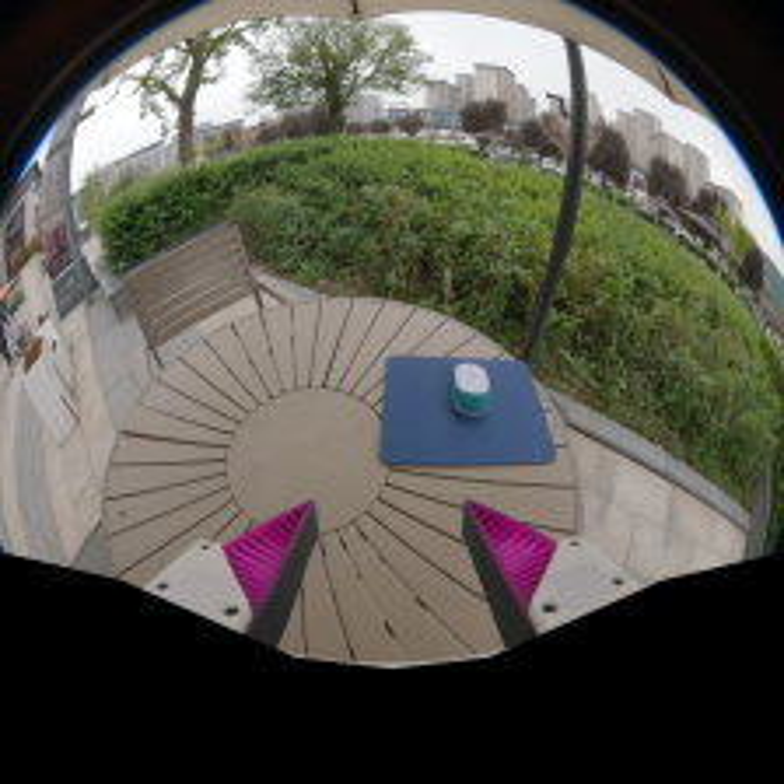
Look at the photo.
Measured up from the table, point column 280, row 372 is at 0.000 metres.
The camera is 0.363 metres above the table.
